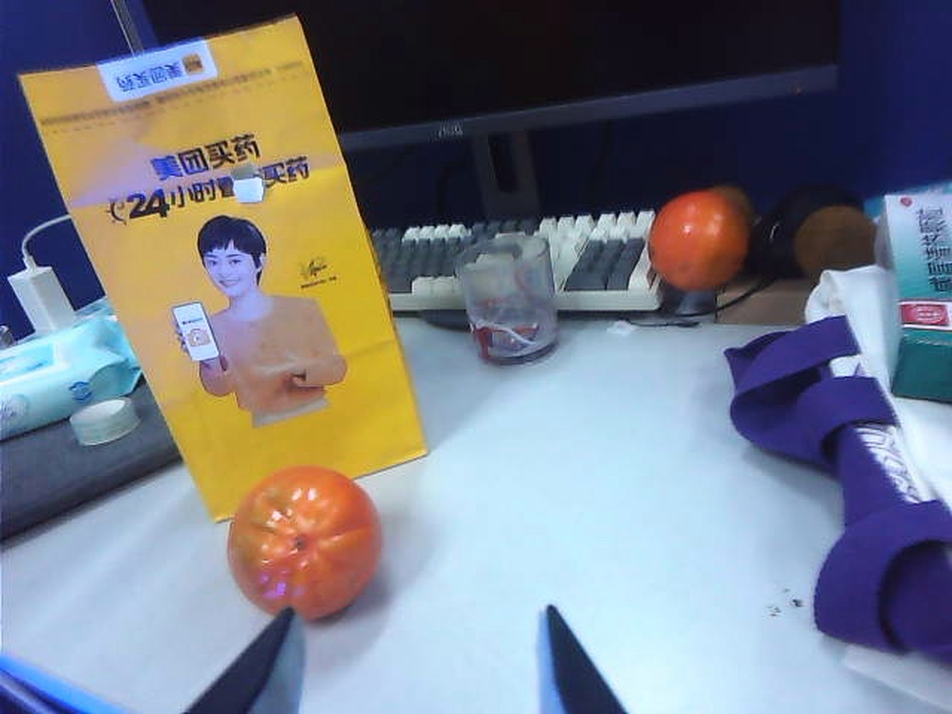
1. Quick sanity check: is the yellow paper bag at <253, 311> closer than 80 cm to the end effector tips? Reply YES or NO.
YES
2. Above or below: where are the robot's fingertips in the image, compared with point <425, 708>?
above
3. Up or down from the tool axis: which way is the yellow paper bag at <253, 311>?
down
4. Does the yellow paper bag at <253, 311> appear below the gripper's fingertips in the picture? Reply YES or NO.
NO
